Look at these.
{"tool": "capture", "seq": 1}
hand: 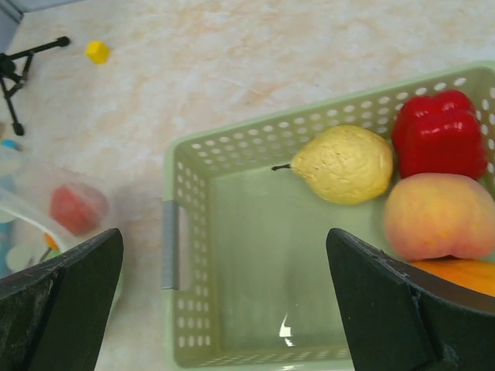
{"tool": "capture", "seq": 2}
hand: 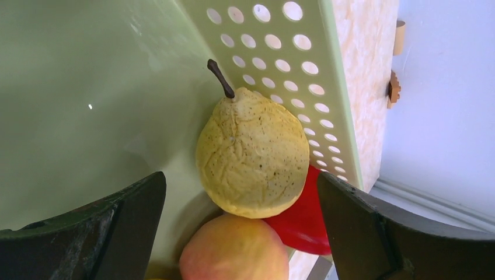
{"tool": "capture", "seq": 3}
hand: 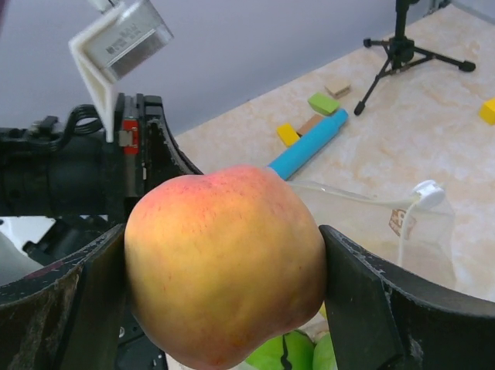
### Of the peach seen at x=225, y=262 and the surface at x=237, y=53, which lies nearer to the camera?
The peach seen at x=225, y=262.

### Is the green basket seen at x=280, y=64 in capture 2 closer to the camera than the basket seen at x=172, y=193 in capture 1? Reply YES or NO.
YES.

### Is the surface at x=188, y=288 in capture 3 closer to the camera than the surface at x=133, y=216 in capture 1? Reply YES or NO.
YES.

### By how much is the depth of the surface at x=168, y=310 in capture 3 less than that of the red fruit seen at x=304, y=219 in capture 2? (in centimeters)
8.2 centimetres.

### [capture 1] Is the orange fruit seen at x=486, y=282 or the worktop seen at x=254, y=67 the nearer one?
The orange fruit.

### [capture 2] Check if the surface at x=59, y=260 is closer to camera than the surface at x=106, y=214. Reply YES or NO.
YES.

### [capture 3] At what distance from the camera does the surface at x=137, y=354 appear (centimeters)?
41.7 centimetres.

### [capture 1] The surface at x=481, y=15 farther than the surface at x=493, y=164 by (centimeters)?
8.7 centimetres.

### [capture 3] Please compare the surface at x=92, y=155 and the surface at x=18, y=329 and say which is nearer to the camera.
The surface at x=18, y=329.

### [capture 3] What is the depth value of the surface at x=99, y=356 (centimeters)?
10.3 centimetres.

